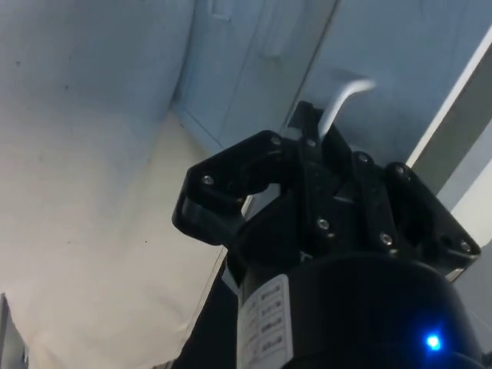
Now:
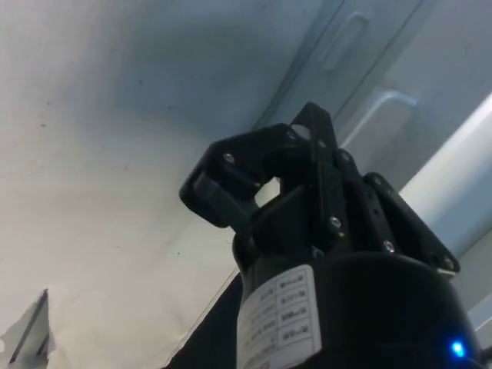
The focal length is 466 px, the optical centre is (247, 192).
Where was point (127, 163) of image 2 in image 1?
[42, 153]
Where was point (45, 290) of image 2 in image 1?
[3, 295]
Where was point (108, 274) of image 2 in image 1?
[70, 272]
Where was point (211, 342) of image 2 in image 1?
[214, 328]
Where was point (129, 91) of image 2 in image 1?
[11, 75]
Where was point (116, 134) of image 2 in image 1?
[15, 123]
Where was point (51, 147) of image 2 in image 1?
out of view
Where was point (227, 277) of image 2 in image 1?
[214, 259]
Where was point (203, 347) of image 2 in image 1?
[209, 334]
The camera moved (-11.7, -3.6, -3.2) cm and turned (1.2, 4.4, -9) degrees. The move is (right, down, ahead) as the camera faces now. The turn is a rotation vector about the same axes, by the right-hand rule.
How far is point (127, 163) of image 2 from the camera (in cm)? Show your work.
Match in image 1: (42, 153)
Lens distortion: small
Corrected for the turn = (42, 153) rotated by (-1.2, -4.4, 9) degrees = (7, 126)
Shift in x = 7 − 127 = -120 px
Pixels from centre = 7 − 247 = -240 px
Depth = (focal length × move right − pixels from centre × move ahead) / shift = (466 × (-11.7) − (-240) × (-3.2)) / (-120) = (-5452.2 − 768) / (-120) = -6220.2 / (-120) = 51.8 cm
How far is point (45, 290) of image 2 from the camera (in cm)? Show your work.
Match in image 1: (3, 295)
Lens distortion: small
Corrected for the turn = (3, 295) rotated by (-1.2, -4.4, 9) degrees = (-60, 266)
Shift in x = -60 − 45 = -105 px
Pixels from centre = -60 − 247 = -307 px
Depth = (focal length × move right − pixels from centre × move ahead) / shift = (466 × (-11.7) − (-307) × (-3.2)) / (-105) = (-5452.2 − 982.4) / (-105) = -6434.6 / (-105) = 61.3 cm
